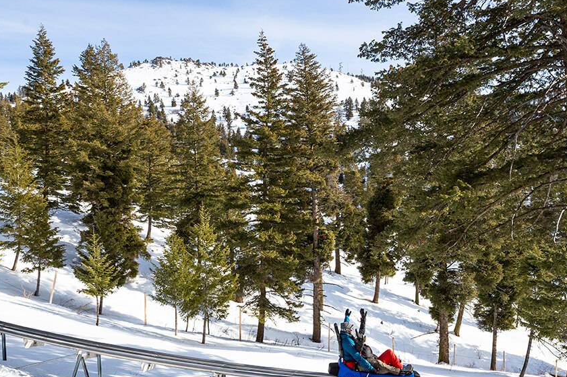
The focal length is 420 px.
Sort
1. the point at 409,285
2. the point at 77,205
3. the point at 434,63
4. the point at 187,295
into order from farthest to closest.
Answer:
the point at 409,285 → the point at 77,205 → the point at 187,295 → the point at 434,63

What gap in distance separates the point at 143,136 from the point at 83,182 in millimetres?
7105

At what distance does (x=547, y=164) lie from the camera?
8243 mm

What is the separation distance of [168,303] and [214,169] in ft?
46.5

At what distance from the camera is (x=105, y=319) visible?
2614cm

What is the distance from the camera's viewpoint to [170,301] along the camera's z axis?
25.8 metres

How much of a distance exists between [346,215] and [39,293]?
82.3ft

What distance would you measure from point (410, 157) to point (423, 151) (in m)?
0.37

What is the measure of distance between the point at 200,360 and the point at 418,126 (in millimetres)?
6414

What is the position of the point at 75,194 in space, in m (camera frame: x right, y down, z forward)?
(-15.40, 0.62, 33.63)

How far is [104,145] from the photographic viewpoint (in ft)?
97.4

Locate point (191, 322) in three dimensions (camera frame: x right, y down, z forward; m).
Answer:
(-6.69, 9.94, 31.17)

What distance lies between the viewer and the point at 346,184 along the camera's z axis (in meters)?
50.5

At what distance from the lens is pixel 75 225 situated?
4049 cm

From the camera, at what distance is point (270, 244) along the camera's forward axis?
2323 centimetres

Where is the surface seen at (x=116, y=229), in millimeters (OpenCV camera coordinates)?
(-11220, 2880, 30015)

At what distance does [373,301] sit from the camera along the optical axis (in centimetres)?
3829

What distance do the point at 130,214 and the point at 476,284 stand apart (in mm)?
24064

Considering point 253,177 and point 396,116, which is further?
point 253,177

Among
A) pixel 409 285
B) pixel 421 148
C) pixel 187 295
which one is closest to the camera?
pixel 421 148

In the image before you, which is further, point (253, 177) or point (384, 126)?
point (253, 177)

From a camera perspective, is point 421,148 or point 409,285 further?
point 409,285

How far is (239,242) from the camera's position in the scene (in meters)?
24.2
